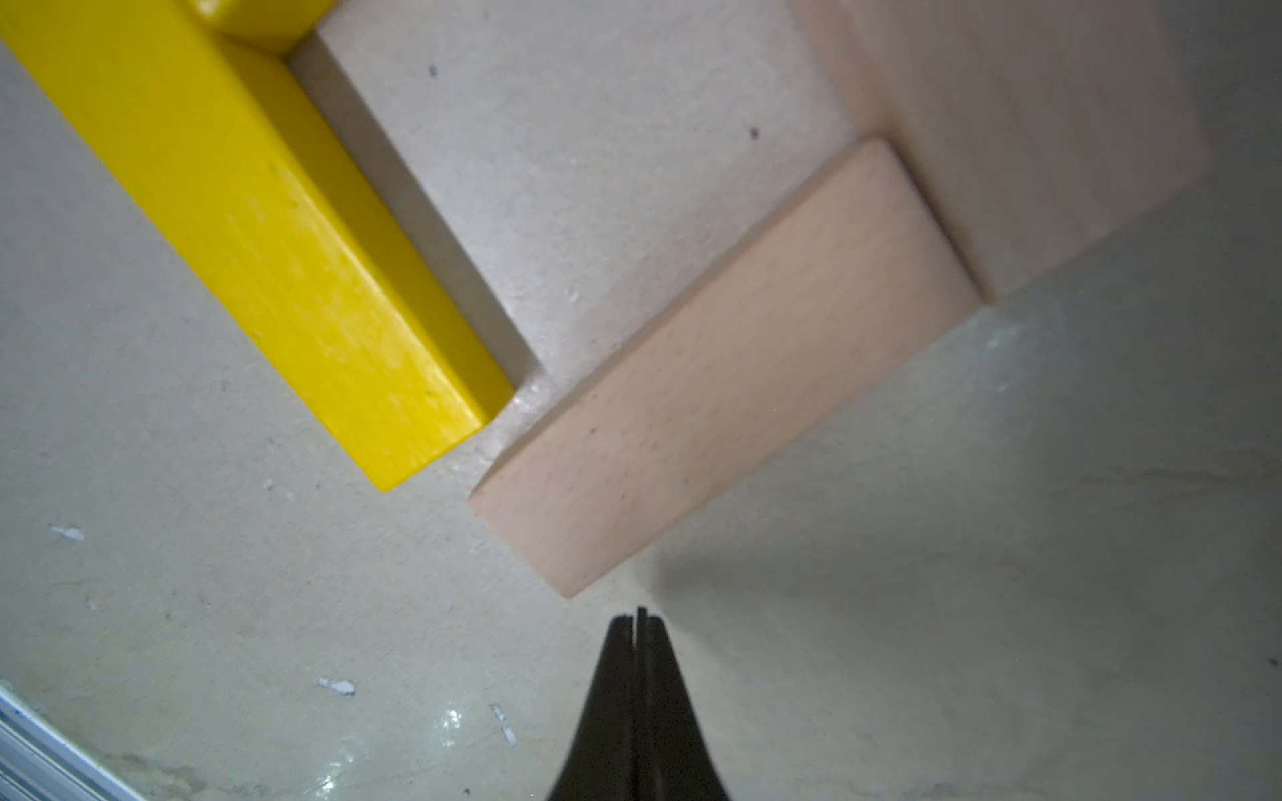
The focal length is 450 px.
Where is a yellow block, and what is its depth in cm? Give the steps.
Pixel: (193, 112)
Edge pixels: (185, 258), (333, 136)
Size in pixels = √((333 - 185)² + (258 - 136)²) = 192 px
True size ≈ 3.2 cm
Distance = focal length × true size / size in pixels = 450 × 3.2 / 192 = 7.5 cm
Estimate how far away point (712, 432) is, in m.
0.081
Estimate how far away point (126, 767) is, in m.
0.151
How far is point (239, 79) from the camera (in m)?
0.069
